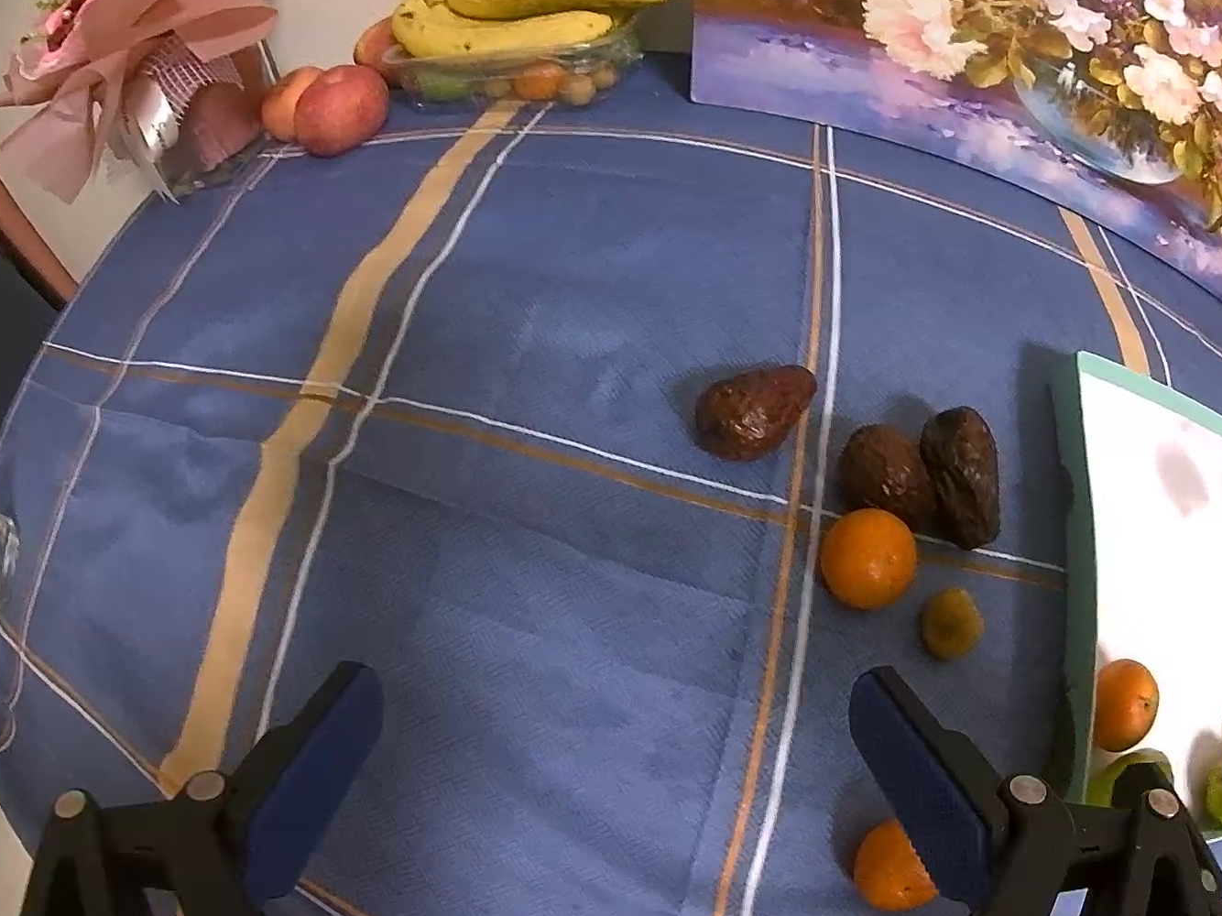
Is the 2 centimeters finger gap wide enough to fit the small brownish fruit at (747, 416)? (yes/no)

no

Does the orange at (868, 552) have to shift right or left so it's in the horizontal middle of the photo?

left

